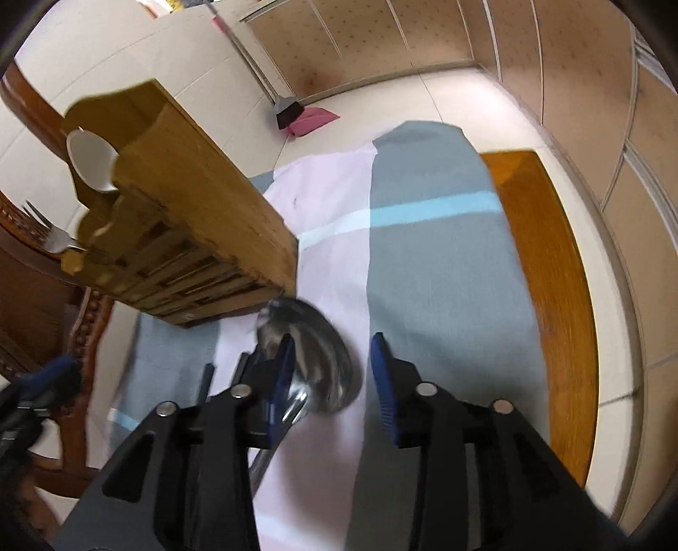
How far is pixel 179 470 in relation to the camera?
0.146 feet

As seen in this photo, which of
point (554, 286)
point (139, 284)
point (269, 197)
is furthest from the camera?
point (269, 197)

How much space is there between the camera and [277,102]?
44.34 inches

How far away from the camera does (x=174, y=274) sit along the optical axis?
149mm

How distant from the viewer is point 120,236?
0.107 meters

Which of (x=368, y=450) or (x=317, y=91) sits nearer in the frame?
(x=368, y=450)

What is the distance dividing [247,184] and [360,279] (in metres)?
0.101

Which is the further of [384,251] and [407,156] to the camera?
[407,156]

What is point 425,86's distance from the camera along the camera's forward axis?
3.506 ft

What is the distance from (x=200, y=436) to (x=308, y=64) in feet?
5.829

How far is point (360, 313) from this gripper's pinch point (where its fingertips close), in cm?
3.3

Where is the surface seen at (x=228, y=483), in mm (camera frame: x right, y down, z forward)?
(-24, 45, 39)

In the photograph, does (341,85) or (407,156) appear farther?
(341,85)

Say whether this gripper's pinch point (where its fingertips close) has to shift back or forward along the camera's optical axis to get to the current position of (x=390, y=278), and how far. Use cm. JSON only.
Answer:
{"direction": "forward", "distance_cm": 2.5}

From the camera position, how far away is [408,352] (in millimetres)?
132

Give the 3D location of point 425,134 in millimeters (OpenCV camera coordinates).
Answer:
(75, -121, 190)

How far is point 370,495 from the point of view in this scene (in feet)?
0.336

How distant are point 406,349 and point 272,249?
109 millimetres

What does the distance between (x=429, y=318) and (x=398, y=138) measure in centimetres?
16.2

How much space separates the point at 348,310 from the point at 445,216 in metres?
0.086

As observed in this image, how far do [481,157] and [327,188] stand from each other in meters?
0.139

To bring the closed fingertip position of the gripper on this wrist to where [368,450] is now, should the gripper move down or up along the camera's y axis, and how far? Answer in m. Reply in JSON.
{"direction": "down", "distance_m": 0.057}

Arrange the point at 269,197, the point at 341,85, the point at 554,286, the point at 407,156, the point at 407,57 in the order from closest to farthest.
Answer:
the point at 554,286
the point at 407,156
the point at 269,197
the point at 407,57
the point at 341,85

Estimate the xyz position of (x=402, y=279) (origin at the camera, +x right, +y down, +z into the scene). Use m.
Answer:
(0.039, 0.002, 0.151)

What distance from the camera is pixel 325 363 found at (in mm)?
125

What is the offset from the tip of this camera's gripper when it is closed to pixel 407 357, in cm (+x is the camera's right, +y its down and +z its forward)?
(3.6, 0.7, 0.2)

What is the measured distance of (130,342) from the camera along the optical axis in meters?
0.250
